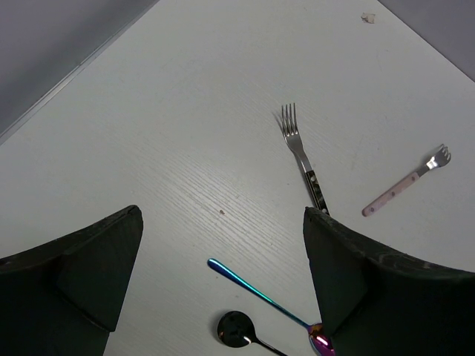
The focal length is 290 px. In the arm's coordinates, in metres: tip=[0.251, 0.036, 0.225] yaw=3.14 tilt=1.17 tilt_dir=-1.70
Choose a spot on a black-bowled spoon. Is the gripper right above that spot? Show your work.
Black-bowled spoon: pixel (236, 331)
Going straight down, the gripper lands at: (177, 239)
Error right in the image ≈ 0.070 m
Error up in the image ≈ -0.103 m
Image right, in the arm's axes = (cos(yaw), sin(yaw)) = (cos(3.14), sin(3.14)) = (-1.000, 0.002)
Image up, in the arm's axes = (-sin(yaw), cos(yaw)) = (-0.002, -1.000)
Move = error right · image right + error up · image up = 0.070 · (-1.000, 0.002) + (-0.103) · (-0.002, -1.000) = (-0.070, 0.103) m
Target = tip + move = (0.251, 0.036) + (-0.070, 0.103) = (0.181, 0.139) m
Length of the move = √((-0.070)² + 0.103²) = 0.125 m
Lined up (within 0.02 m)? 0.125 ≥ 0.02, so no
